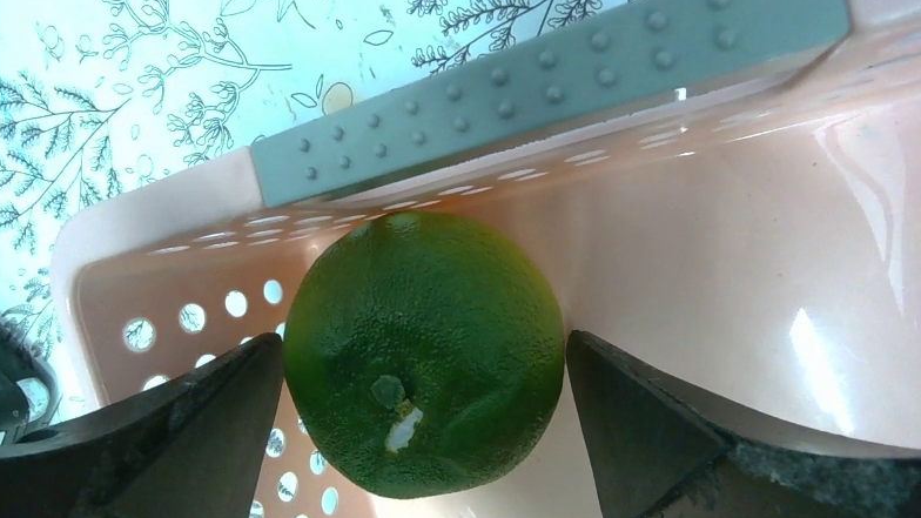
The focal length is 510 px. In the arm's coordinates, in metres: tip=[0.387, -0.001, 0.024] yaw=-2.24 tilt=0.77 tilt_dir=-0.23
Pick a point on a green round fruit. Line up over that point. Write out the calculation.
Green round fruit: at (424, 344)
Going straight down, the gripper lands at: (425, 345)
Offset right in the picture ≈ 0.014 m
Offset up in the picture ≈ 0.011 m
Picture right, in the arm's axes = (cos(yaw), sin(yaw)) = (cos(-2.24), sin(-2.24)) = (-0.620, -0.784)
Picture up, in the arm's axes = (-sin(yaw), cos(yaw)) = (0.784, -0.620)
Move = offset right × picture right + offset up × picture up = 0.014 × (-0.620, -0.784) + 0.011 × (0.784, -0.620) = (0.000, -0.018) m
Target = tip + move = (0.387, -0.001) + (0.000, -0.018) = (0.387, -0.019) m
Length of the move = √(0.000² + (-0.018)²) = 0.018 m
Already lined up (within 0.02 m)? 0.018 < 0.02, so yes
